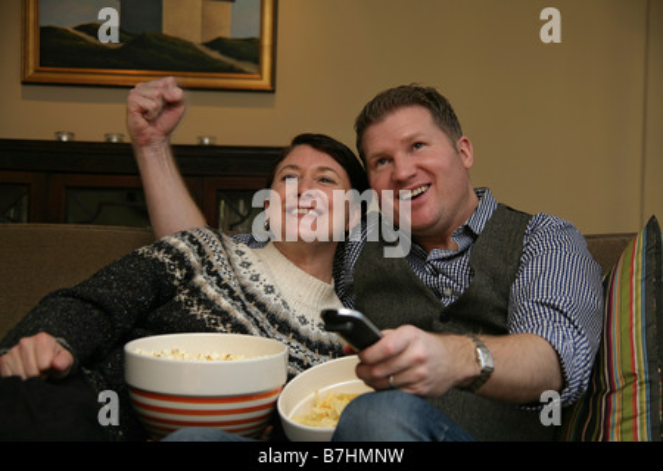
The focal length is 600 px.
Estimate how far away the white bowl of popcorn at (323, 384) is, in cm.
109.9
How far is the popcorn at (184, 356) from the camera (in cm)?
113.2
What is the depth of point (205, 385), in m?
0.950
